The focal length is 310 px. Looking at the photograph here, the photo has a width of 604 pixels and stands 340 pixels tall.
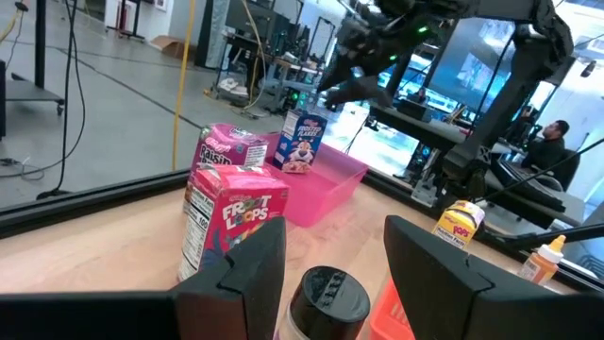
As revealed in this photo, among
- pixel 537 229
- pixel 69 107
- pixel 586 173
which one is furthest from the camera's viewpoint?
pixel 586 173

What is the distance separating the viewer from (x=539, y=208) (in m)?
0.863

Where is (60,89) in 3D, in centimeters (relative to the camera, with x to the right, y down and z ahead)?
(-228.3, -78.7, 283.3)

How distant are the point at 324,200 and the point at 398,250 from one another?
1.129 feet

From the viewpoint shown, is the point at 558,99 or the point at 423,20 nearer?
the point at 423,20

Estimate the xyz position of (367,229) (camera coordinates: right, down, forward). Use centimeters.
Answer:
(10.9, 9.6, 52.6)

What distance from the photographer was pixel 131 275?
10.94 inches

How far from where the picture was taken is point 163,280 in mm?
285

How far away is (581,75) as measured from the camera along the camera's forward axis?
3.574 metres

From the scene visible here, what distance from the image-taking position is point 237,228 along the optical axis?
10.12 inches

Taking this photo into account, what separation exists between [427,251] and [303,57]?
4923 mm

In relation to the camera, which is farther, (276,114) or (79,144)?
(276,114)

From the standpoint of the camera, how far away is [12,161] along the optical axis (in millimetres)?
1717

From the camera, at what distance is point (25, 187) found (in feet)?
5.088

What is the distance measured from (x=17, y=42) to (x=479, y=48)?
4.302 metres

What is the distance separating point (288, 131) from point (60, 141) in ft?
7.228

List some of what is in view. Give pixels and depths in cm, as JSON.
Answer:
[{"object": "red carton", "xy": [231, 231], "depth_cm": 25.5}, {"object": "dark can", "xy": [328, 297], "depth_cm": 16.0}, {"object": "blue carton", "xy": [302, 140], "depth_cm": 61.3}]

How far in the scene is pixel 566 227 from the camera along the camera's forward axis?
84.7cm
